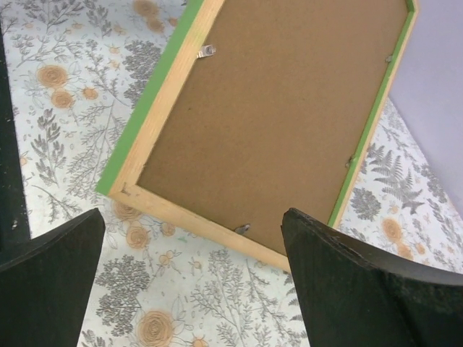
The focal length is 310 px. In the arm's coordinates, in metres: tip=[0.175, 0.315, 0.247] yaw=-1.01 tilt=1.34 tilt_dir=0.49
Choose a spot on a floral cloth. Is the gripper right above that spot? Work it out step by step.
Floral cloth: pixel (184, 293)
Spot straight below the gripper: (132, 281)
Offset right in the picture ~ 0.063 m
Offset up in the picture ~ -0.010 m
Picture right, in the arm's axes = (cos(yaw), sin(yaw)) = (cos(-1.01), sin(-1.01)) = (0.532, -0.847)
Picture up, in the arm's axes = (-sin(yaw), cos(yaw)) = (0.847, 0.532)
Move = offset right * picture right + offset up * picture up = 0.063 * (0.532, -0.847) + (-0.010) * (0.847, 0.532) = (0.025, -0.059) m
New position = tip + move = (0.175, 0.315) + (0.025, -0.059) = (0.200, 0.256) m
Distance to move = sqrt(0.025**2 + (-0.059)**2) = 0.064 m
Lined up (within 0.02 m)? 0.064 >= 0.02, so no
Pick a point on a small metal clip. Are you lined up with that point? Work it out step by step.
Small metal clip: pixel (208, 50)
Spot straight below the gripper: (132, 281)
Offset right in the picture ~ 0.022 m
Offset up in the picture ~ 0.146 m
Picture right, in the arm's axes = (cos(yaw), sin(yaw)) = (cos(-1.01), sin(-1.01)) = (0.532, -0.847)
Picture up, in the arm's axes = (-sin(yaw), cos(yaw)) = (0.847, 0.532)
Move = offset right * picture right + offset up * picture up = 0.022 * (0.532, -0.847) + 0.146 * (0.847, 0.532) = (0.135, 0.059) m
New position = tip + move = (0.175, 0.315) + (0.135, 0.059) = (0.310, 0.374) m
Distance to move = sqrt(0.135**2 + 0.059**2) = 0.147 m
Lined up (within 0.02 m)? 0.147 >= 0.02, so no
